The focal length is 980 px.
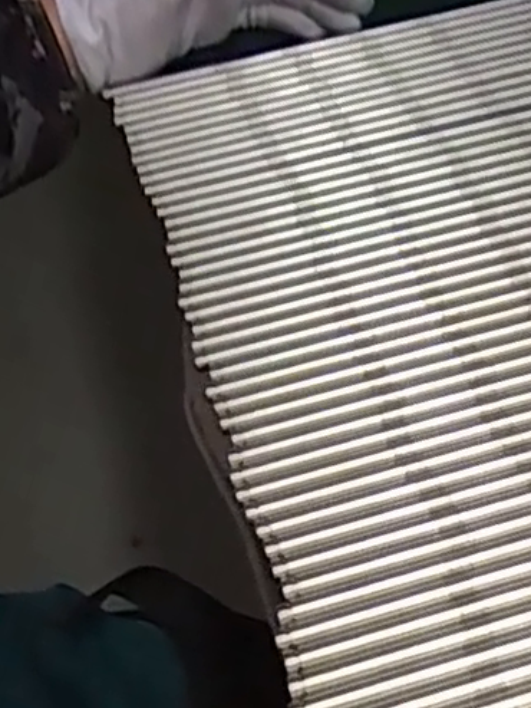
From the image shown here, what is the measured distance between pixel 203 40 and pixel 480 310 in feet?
0.808

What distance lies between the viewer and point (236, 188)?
0.445m

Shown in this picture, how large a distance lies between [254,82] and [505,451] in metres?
0.247

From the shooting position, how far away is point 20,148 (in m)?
0.467

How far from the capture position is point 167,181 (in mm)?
447

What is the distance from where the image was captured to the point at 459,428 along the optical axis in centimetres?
33.9

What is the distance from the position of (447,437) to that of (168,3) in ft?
0.845

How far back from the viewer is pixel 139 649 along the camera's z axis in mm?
470

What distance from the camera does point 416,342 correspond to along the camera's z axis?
368 mm

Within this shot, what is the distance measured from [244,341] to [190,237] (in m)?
0.067

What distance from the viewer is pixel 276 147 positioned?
0.464 m

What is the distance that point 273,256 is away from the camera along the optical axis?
0.416 metres

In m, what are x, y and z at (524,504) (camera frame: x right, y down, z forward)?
(0.086, 0.050, 0.314)

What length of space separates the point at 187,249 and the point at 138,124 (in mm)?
90

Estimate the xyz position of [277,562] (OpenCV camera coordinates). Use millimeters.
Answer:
(4, 68, 316)

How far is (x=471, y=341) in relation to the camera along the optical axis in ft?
1.193

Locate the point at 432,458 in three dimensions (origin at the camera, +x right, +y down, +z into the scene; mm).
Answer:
(57, 36, 329)
